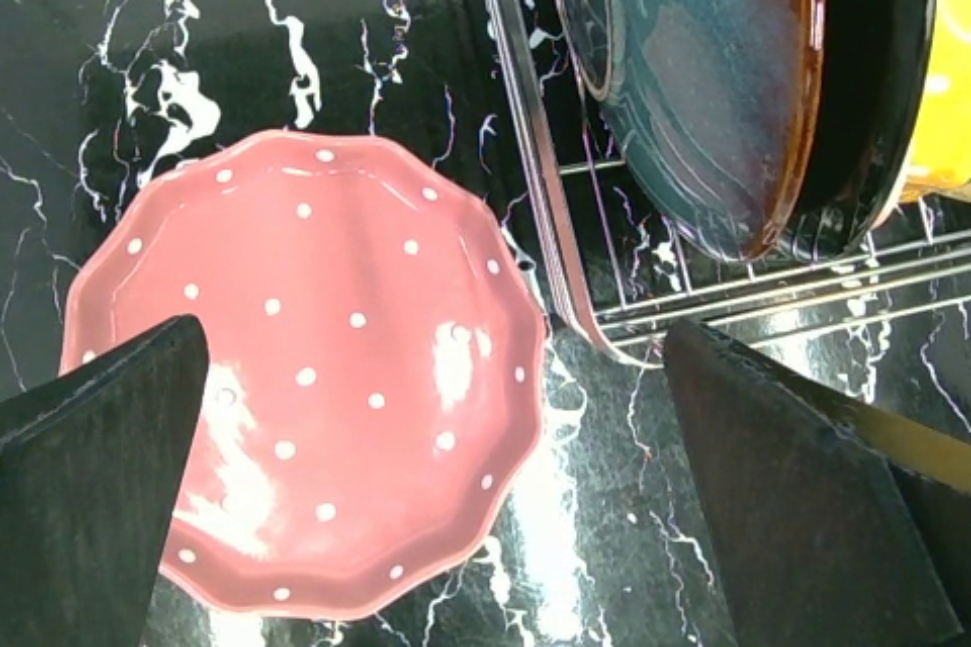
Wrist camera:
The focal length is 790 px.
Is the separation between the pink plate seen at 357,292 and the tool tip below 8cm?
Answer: No.
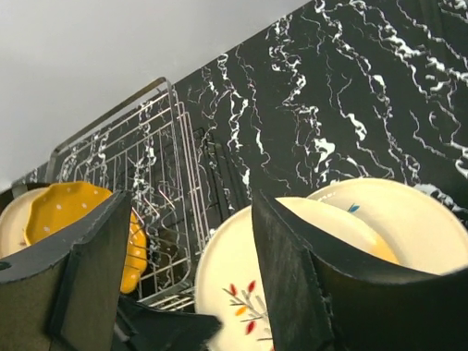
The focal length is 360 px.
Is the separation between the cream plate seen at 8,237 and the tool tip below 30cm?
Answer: No.
